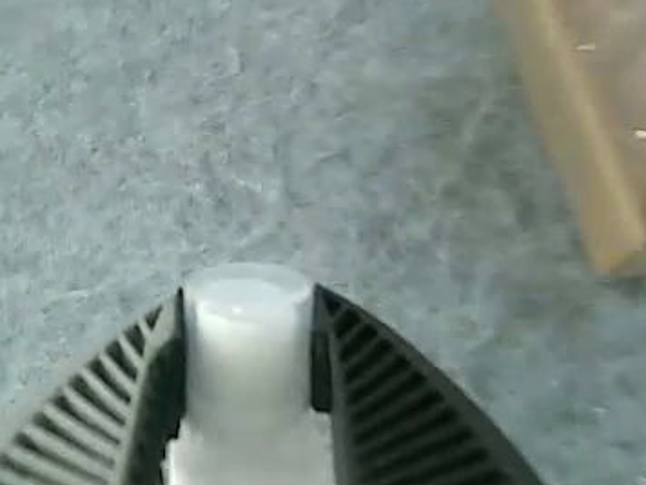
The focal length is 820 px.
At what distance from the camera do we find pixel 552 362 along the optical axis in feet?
0.976

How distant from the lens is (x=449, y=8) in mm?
333

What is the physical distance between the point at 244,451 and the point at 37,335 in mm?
216

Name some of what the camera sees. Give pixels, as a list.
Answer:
- cardboard box [548,95]

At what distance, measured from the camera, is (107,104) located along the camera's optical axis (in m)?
0.342

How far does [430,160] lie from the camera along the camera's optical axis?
12.49 inches

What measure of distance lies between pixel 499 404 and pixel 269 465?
0.178 metres

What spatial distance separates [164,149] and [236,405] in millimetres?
220

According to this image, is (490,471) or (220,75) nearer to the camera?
(490,471)

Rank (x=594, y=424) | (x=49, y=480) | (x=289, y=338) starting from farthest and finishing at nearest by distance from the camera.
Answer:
(x=594, y=424) > (x=289, y=338) > (x=49, y=480)

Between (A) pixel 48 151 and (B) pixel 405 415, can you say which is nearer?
(B) pixel 405 415

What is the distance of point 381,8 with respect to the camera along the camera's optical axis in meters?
0.334

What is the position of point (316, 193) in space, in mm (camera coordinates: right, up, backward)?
(-3, 19, -320)

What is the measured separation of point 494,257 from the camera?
1.010ft

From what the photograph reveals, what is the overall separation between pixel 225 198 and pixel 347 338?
0.686 ft

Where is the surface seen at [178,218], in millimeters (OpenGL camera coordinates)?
(-58, 9, -327)

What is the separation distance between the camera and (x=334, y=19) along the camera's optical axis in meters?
0.335

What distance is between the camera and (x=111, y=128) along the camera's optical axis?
1.114 feet
